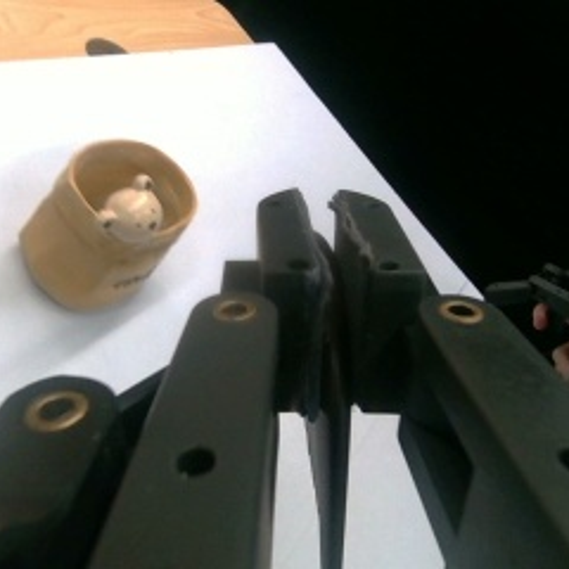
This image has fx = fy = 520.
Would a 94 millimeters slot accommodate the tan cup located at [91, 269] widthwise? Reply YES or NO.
YES.

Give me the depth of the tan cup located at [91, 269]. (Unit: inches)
11.0 inches.

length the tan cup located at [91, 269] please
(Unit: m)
0.104 meters.

